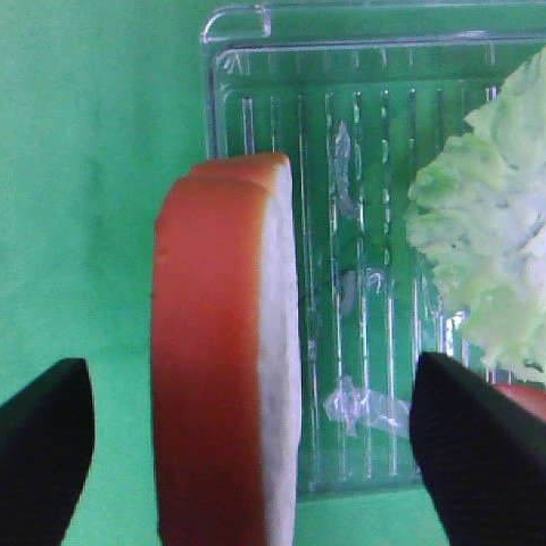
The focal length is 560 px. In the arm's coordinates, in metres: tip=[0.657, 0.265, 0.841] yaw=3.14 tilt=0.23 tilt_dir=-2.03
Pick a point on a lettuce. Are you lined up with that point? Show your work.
Lettuce: pixel (526, 216)
Where the gripper would land: (250, 395)
Error right in the picture ≈ 0.100 m
Error up in the picture ≈ 0.033 m
Picture right, in the arm's axes = (cos(yaw), sin(yaw)) = (cos(3.14), sin(3.14)) = (-1.000, 0.002)
Picture up, in the arm's axes = (-sin(yaw), cos(yaw)) = (-0.002, -1.000)
Move = error right · picture right + error up · picture up = 0.100 · (-1.000, 0.002) + 0.033 · (-0.002, -1.000) = (-0.100, -0.033) m
Target = tip + move = (0.657, 0.265) + (-0.100, -0.033) = (0.557, 0.232) m
Length of the move = √((-0.100)² + (-0.033)²) = 0.105 m
Lined up (within 0.02 m)? 0.105 ≥ 0.02, so no
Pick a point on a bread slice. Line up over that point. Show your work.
Bread slice: pixel (224, 341)
Where the gripper would land: (250, 395)
Error right in the picture ≈ -0.008 m
Error up in the picture ≈ 0.021 m
Picture right, in the arm's axes = (cos(yaw), sin(yaw)) = (cos(3.14), sin(3.14)) = (-1.000, 0.002)
Picture up, in the arm's axes = (-sin(yaw), cos(yaw)) = (-0.002, -1.000)
Move = error right · picture right + error up · picture up = -0.008 · (-1.000, 0.002) + 0.021 · (-0.002, -1.000) = (0.008, -0.021) m
Target = tip + move = (0.657, 0.265) + (0.008, -0.021) = (0.665, 0.244) m
Length of the move = √(0.008² + (-0.021)²) = 0.022 m
Lined up to begin with (within 0.02 m)? 0.022 ≥ 0.02, so no
